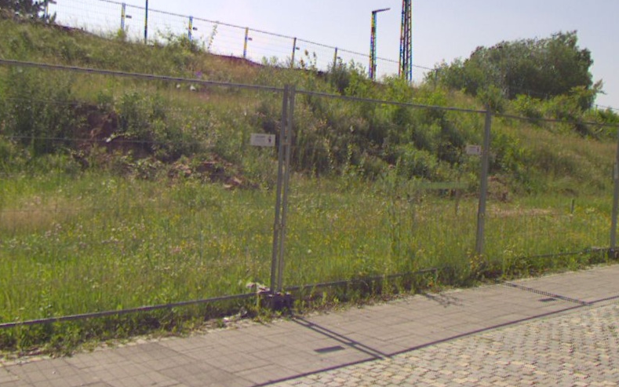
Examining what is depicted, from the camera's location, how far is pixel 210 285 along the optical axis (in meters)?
7.04

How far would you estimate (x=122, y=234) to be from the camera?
30.2 feet

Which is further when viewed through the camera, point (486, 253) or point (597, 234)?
point (597, 234)

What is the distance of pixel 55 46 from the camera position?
25283 mm

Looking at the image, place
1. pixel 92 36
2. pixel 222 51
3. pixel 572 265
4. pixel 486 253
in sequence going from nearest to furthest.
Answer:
pixel 486 253 → pixel 572 265 → pixel 92 36 → pixel 222 51

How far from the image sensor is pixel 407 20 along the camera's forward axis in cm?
6589

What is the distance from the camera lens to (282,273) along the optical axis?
751 centimetres

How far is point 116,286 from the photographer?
263 inches

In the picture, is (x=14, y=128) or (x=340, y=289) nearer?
(x=340, y=289)

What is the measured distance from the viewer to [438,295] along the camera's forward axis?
27.2 feet

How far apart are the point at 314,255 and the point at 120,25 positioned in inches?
931

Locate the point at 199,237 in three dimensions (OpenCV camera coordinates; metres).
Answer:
(-1.41, 0.54, 9.78)

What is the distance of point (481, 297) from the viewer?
27.2 ft

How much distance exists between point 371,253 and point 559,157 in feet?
89.0

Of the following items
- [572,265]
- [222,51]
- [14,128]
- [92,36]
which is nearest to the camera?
[572,265]

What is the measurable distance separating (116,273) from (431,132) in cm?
2233

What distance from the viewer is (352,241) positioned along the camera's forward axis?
32.1ft

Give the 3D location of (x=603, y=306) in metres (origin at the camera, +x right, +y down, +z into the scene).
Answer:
(2.91, 1.08, 8.23)

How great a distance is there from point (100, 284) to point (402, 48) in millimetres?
61874

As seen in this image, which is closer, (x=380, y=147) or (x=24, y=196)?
(x=24, y=196)

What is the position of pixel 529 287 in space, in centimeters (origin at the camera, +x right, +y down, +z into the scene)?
(243, 101, 913)

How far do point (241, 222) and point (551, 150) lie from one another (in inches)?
1007

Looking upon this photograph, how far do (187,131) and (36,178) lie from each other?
6.24 meters
